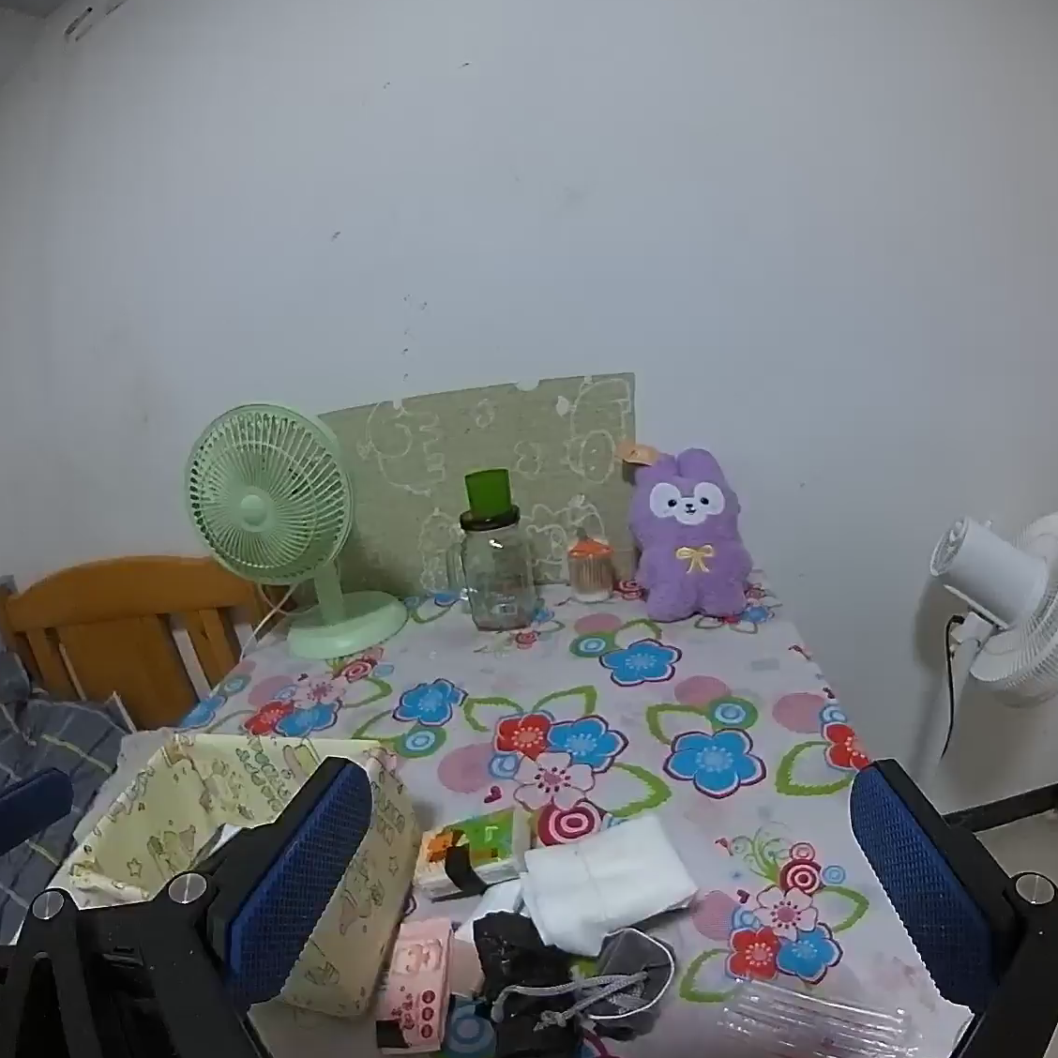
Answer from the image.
> Camera-to-purple plush rabbit seen at (685,508) range?
about 69.1 centimetres
> Across, is the purple plush rabbit seen at (685,508) bigger than 20 centimetres?
no
